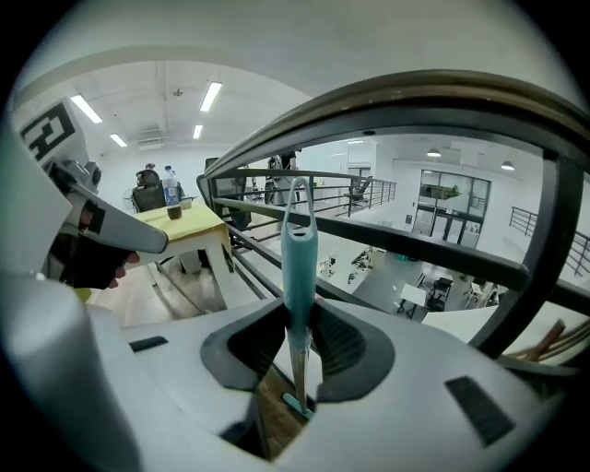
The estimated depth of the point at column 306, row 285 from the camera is 0.086 metres.
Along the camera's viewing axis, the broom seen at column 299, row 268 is 0.084 metres out.
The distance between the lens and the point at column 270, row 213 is 0.403 metres.
